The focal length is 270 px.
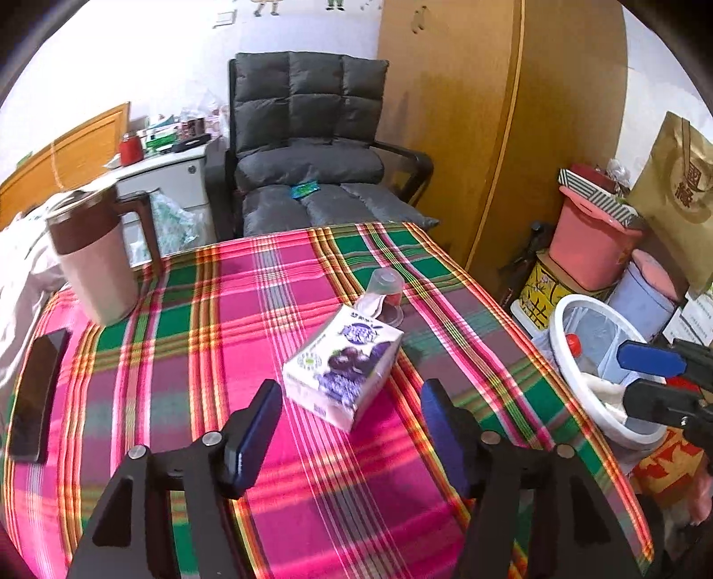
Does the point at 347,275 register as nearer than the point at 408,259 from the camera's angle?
Yes

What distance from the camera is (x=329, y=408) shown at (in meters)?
0.152

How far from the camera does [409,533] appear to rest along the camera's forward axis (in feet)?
0.379

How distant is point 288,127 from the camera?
1.923 ft

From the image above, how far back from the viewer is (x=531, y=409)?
17.7 centimetres

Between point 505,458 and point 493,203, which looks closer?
point 505,458

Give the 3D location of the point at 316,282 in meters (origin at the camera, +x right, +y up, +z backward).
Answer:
(-0.037, 0.030, -0.272)

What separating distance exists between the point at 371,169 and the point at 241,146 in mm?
363

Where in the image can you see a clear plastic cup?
[390,298]

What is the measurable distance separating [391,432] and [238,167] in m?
0.702

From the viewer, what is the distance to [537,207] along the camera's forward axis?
52.8 centimetres

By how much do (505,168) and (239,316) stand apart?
0.550 meters

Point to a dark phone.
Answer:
[36, 397]

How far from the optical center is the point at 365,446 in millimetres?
157

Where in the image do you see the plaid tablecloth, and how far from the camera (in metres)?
(223,312), 0.230 metres

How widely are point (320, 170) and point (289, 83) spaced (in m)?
0.261

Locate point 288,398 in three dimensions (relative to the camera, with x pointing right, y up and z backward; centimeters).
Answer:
(-4.4, -5.9, -17.6)

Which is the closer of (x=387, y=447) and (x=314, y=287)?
(x=387, y=447)

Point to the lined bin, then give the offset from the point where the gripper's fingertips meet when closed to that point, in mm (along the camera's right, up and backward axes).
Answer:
[568,379], offset (210, -31, -71)

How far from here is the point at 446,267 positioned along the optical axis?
0.312m

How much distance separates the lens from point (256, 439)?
0.080 meters

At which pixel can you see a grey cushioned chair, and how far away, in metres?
(312, 147), 0.642 metres
